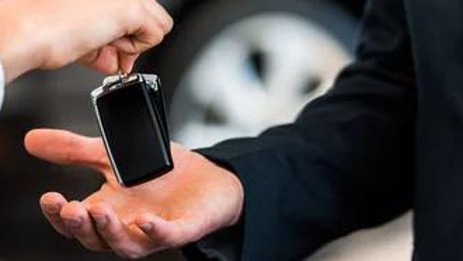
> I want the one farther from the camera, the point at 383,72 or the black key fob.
point at 383,72
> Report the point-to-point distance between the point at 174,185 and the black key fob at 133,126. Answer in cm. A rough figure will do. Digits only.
12
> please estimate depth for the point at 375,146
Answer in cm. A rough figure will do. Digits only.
154
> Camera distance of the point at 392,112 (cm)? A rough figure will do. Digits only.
157
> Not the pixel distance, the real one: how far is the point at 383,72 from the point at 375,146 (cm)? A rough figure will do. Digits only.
9
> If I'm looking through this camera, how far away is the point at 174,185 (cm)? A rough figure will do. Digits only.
141
